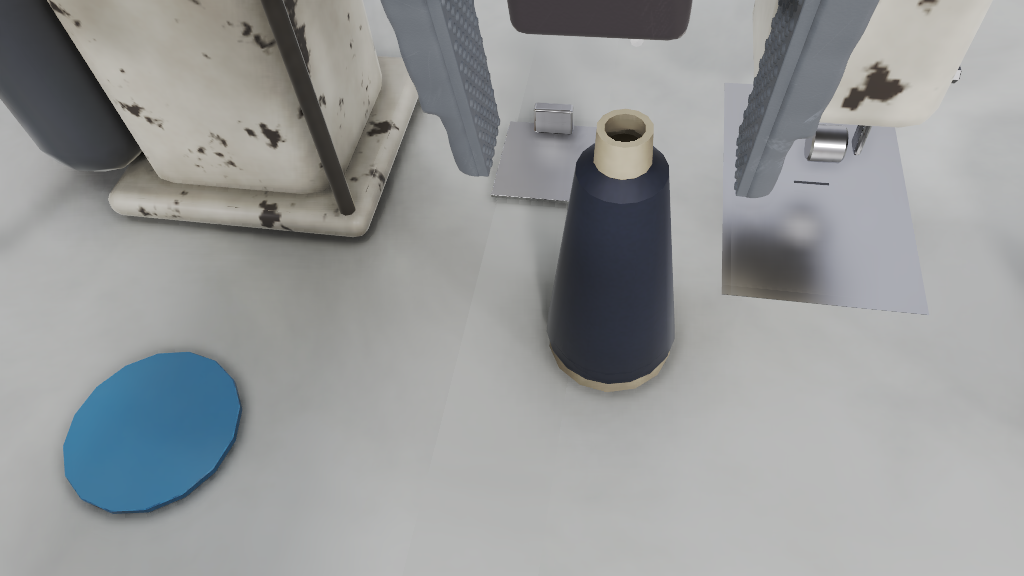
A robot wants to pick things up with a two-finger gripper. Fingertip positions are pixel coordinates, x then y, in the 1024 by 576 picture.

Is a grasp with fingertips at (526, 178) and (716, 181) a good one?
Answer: Yes

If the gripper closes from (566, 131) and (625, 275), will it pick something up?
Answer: Yes

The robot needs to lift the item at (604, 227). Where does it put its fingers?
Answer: [[541, 210], [700, 199]]

